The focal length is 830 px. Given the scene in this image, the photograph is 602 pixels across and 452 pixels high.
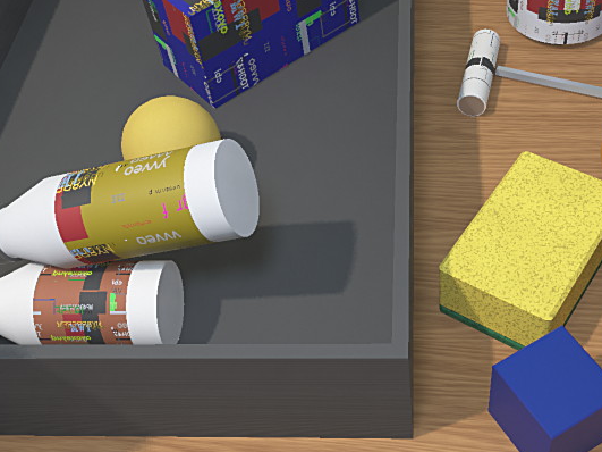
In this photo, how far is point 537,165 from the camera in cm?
43.7

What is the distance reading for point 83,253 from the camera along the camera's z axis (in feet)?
1.314

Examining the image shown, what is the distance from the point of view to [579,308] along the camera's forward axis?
1.390 feet

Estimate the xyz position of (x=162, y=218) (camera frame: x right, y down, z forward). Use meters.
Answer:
(-0.062, -0.003, 0.378)

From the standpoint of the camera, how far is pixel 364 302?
441 mm

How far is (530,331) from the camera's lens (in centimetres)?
39.3

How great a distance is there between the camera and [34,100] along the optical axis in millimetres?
582

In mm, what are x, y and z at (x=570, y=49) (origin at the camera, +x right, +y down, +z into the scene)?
(181, -118, 551)

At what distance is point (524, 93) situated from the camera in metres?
0.530

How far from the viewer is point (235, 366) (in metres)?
0.350

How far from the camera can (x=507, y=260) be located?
0.401 metres
